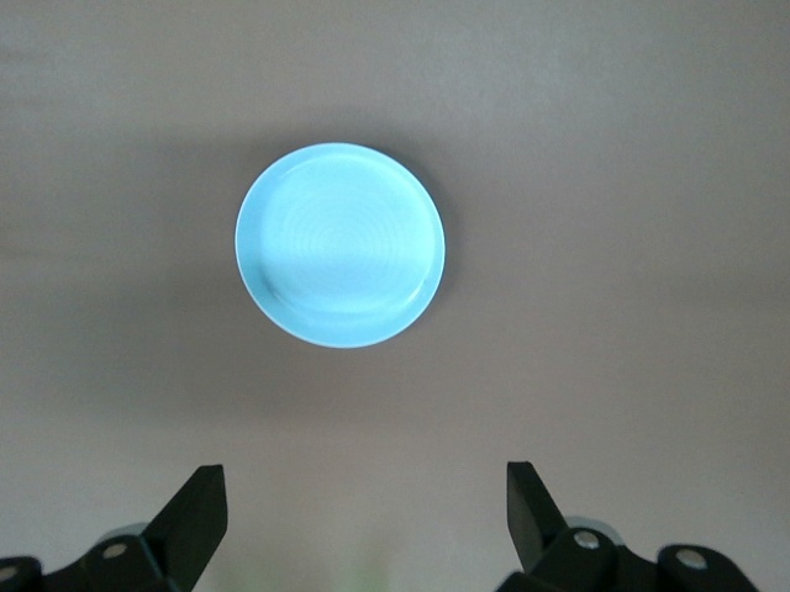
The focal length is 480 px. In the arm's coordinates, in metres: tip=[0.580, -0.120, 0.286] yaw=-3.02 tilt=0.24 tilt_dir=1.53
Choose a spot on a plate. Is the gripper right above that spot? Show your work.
Plate: pixel (341, 234)
Going straight down, the gripper lands at: (395, 256)
Offset right in the image ≈ -0.048 m
Offset up in the image ≈ 0.019 m
Image right, in the arm's axes = (cos(yaw), sin(yaw)) = (cos(-3.02), sin(-3.02)) = (-0.993, -0.121)
Image up, in the arm's axes = (-sin(yaw), cos(yaw)) = (0.121, -0.993)
Move = offset right · image right + offset up · image up = -0.048 · (-0.993, -0.121) + 0.019 · (0.121, -0.993) = (0.050, -0.013) m
New position = tip + move = (0.580, -0.120) + (0.050, -0.013) = (0.630, -0.133) m
Distance to move = √(0.050² + (-0.013)²) = 0.052 m
Lined up (within 0.02 m)? 0.052 ≥ 0.02, so no
